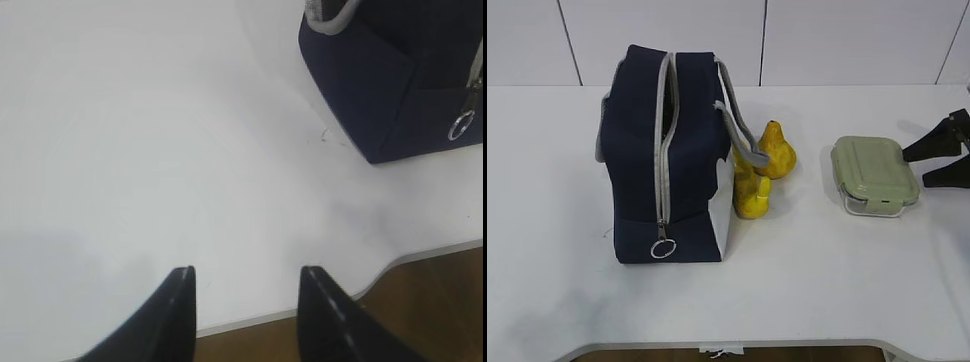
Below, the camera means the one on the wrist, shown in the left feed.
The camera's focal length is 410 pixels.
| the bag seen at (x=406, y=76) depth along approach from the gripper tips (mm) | 233 |
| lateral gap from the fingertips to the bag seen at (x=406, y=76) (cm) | right 12.6 |
